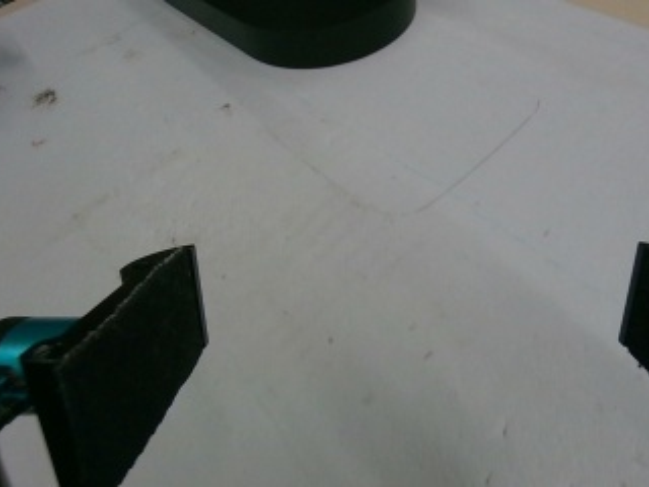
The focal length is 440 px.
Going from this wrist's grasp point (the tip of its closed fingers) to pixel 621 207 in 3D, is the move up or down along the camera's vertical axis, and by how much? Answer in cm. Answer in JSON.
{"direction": "up", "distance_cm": 2.5}

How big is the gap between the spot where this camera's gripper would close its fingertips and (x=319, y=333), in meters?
0.103

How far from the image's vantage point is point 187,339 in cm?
9.0

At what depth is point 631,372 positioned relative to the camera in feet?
0.553

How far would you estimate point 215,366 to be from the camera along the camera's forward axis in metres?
0.206

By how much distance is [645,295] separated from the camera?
81 mm

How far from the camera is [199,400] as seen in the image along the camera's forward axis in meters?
0.199

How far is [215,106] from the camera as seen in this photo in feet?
1.037

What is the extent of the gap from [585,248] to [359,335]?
0.117 m

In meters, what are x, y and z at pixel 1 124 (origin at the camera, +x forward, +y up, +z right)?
(0.350, 0.089, -0.240)

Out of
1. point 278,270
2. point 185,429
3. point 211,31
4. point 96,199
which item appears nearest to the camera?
point 185,429

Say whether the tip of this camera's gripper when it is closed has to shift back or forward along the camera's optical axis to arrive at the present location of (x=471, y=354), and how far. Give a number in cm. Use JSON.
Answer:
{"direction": "forward", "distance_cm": 7.5}

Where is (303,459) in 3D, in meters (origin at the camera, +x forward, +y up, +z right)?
(0.176, -0.086, -0.008)

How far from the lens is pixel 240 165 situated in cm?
27.8

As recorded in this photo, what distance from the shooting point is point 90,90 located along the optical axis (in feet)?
1.167

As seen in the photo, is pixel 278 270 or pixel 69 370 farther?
pixel 278 270

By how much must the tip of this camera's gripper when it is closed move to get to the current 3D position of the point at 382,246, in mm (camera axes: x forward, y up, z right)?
(114, 5, 11)

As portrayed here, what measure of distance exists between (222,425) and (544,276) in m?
0.159

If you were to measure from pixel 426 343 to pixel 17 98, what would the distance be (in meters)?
0.370

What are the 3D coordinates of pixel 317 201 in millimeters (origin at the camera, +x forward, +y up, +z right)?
(250, 23, -3)

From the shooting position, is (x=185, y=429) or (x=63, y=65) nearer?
(x=185, y=429)

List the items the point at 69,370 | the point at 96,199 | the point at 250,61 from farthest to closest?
1. the point at 250,61
2. the point at 96,199
3. the point at 69,370

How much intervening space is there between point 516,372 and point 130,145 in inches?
10.80

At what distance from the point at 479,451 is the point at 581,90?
0.227 meters

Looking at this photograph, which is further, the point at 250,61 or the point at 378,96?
the point at 250,61

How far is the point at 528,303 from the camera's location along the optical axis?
19.3cm

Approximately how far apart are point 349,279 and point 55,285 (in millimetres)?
161
